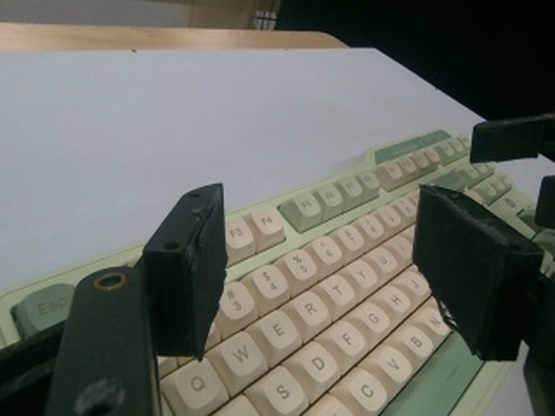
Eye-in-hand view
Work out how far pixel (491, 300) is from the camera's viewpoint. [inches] ~2.4 inches
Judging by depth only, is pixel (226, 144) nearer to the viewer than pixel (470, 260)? no
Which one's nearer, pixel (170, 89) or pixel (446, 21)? pixel (170, 89)
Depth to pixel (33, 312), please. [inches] ~4.7 inches
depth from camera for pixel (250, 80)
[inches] ~14.9 inches
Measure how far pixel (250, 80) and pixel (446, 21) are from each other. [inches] ~32.4 inches
